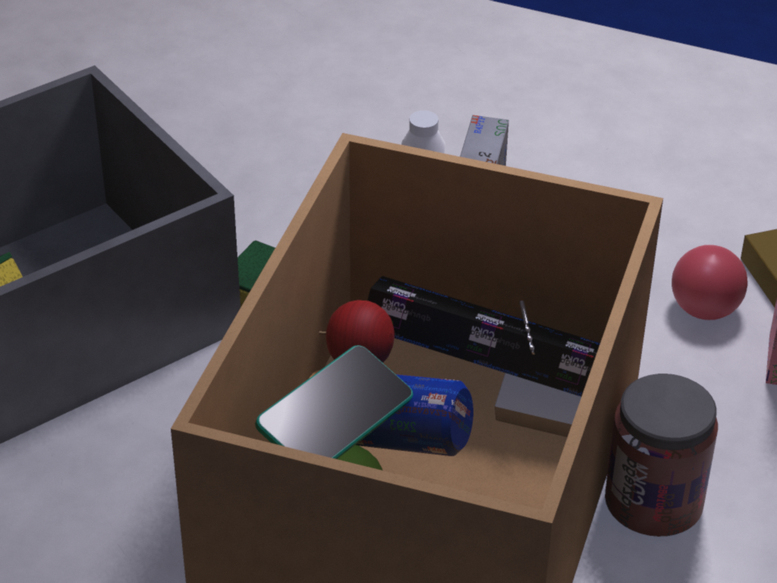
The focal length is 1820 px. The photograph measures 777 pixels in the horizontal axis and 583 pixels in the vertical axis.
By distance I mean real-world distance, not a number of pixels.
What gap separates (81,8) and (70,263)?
704 mm

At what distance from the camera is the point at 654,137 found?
6.704ft

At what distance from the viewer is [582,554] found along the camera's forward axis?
5.205ft

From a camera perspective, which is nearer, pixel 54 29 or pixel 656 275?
pixel 656 275

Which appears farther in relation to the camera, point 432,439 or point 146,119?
point 146,119

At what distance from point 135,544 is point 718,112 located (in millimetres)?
882

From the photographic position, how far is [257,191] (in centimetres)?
196.4

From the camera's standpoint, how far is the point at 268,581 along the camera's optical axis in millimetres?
1473

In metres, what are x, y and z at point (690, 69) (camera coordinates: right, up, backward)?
(0.356, 0.261, -2.145)

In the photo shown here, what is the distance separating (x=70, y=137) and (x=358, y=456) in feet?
1.688

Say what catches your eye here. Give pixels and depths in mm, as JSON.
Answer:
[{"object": "phone", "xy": [336, 405], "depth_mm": 1509}]

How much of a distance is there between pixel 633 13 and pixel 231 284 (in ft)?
7.643

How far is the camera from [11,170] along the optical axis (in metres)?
1.837

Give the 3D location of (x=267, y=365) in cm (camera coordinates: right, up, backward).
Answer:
(-10.4, -6.4, -156.8)

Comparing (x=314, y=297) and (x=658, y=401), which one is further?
(x=314, y=297)

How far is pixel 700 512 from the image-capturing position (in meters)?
1.605

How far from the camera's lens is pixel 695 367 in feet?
5.788

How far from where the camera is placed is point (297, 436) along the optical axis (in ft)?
4.835
